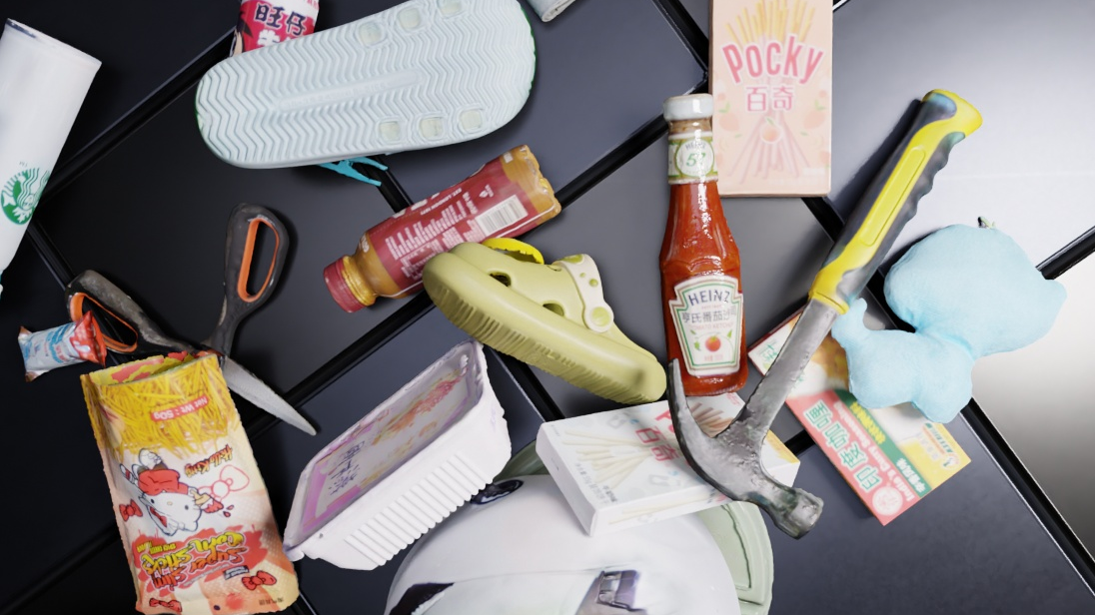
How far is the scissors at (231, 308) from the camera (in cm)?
70.6
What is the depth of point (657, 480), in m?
0.60
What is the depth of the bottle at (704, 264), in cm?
63.6
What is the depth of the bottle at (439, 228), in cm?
66.7
